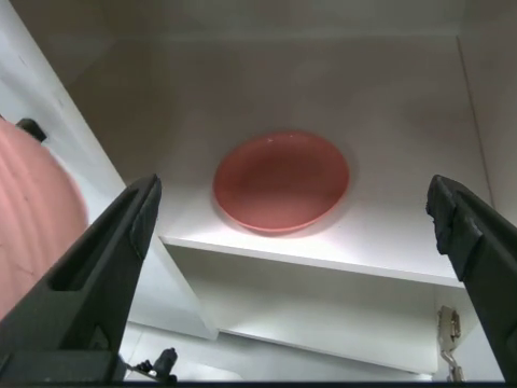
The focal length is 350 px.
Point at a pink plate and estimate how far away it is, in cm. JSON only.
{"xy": [281, 178], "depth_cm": 42.3}
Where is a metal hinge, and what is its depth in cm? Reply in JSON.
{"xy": [449, 319], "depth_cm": 46.3}
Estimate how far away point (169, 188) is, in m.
0.455
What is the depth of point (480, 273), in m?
0.092
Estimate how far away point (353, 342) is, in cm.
56.5
